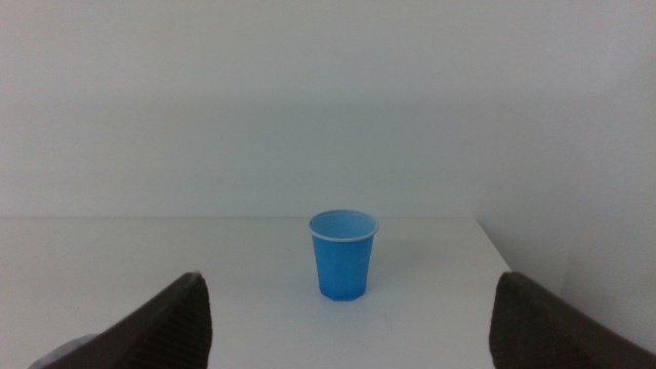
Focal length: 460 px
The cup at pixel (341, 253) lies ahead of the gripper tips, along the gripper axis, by 11.7 in.
